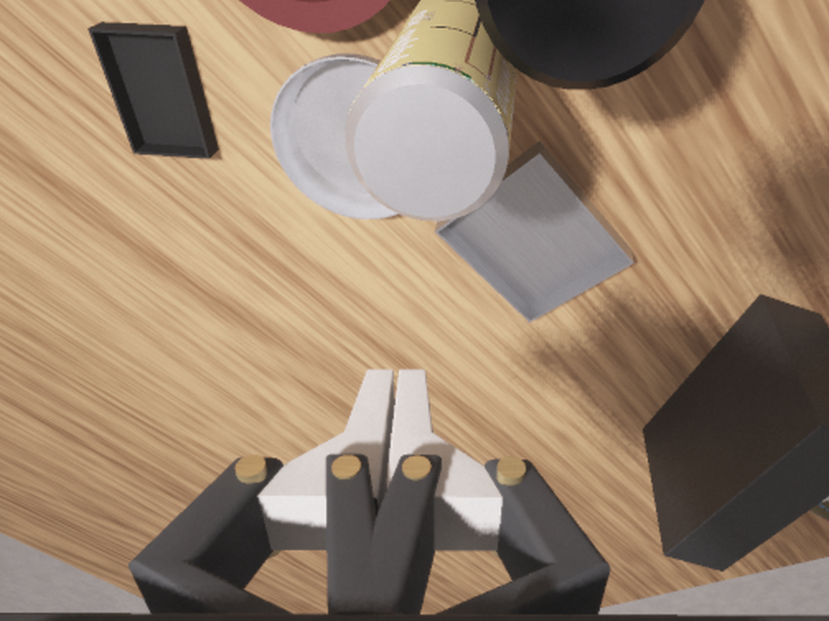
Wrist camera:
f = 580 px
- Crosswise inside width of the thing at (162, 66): 0.04 metres
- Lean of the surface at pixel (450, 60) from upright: 0°
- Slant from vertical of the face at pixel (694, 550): 90°
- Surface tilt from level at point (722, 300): 0°
